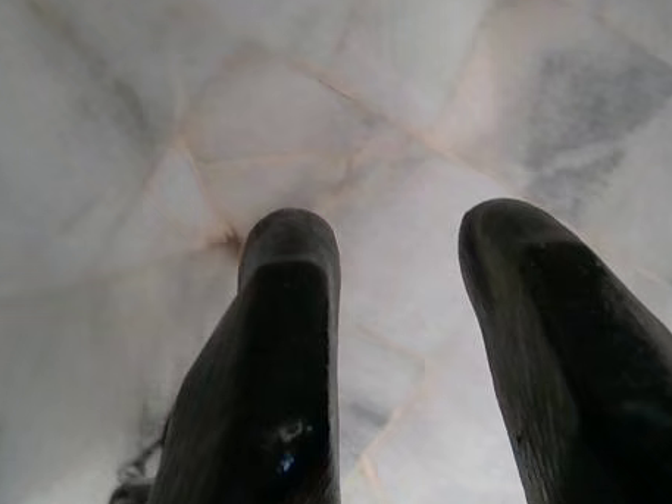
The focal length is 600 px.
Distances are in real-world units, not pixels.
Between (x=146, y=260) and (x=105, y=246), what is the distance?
0.049m

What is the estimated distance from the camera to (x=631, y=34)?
0.758 m

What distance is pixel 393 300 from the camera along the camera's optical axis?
27.13 inches

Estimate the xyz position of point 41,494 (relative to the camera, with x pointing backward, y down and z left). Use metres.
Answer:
(-0.647, 0.259, 0.315)

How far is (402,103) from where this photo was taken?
70.2cm

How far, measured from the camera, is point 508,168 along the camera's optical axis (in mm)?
710

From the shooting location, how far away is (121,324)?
0.661m

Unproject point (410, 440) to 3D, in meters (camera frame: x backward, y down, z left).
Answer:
(-0.682, 0.211, -0.084)

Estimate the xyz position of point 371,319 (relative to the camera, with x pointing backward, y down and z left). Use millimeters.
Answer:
(-686, 77, -40)

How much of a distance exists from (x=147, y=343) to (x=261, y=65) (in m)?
0.344

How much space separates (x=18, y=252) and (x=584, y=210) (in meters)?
0.659

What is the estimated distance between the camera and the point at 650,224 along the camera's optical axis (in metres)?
0.729

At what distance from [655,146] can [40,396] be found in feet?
2.570

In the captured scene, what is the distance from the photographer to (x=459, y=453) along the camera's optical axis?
685 millimetres

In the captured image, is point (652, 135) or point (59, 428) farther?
point (652, 135)

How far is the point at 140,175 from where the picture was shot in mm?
671

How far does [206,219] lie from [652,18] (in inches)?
25.13

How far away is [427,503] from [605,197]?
416 millimetres

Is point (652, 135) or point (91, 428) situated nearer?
point (91, 428)

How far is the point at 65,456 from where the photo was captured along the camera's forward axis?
2.134ft
